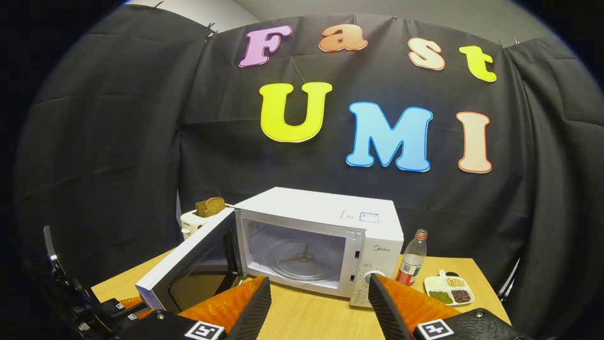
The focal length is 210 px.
est. distance the bottle at column 412, row 258 to the divided snack tray at column 450, row 286 - 8.0 in
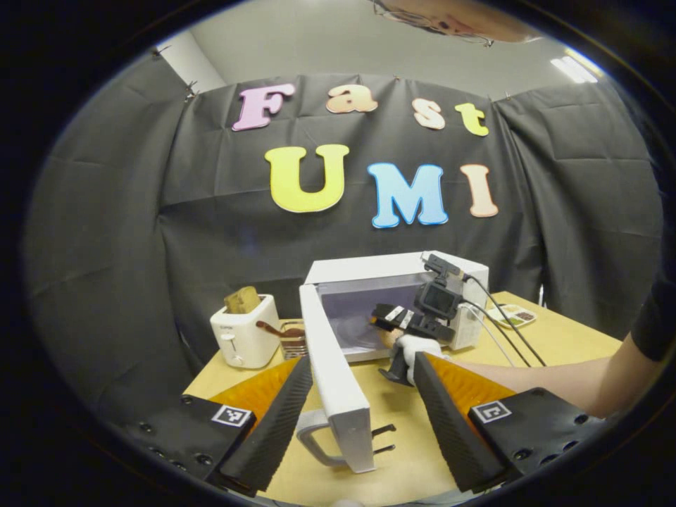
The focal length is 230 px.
est. distance the white toaster at column 245, row 336 to the small basket at column 292, row 344 - 5.0 in
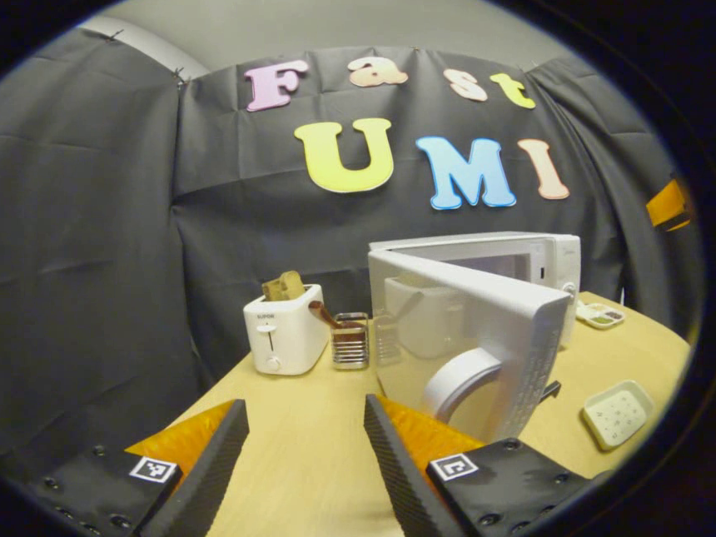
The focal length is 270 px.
est. distance the white toaster at column 283, row 336 to the spot at pixel column 313, row 273 - 15.9 in
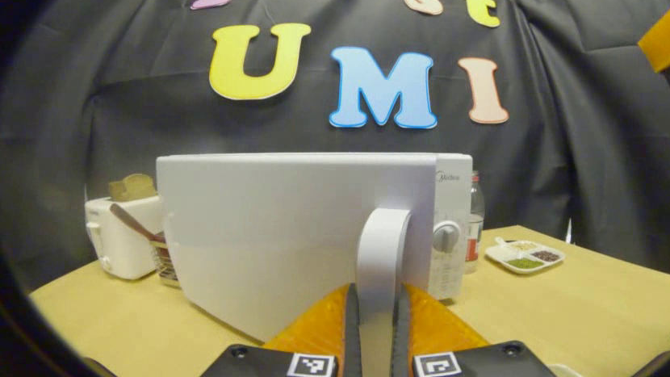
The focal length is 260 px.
est. distance the spot at pixel column 514, row 45 to the white microwave at column 451, row 196 - 42.8 in
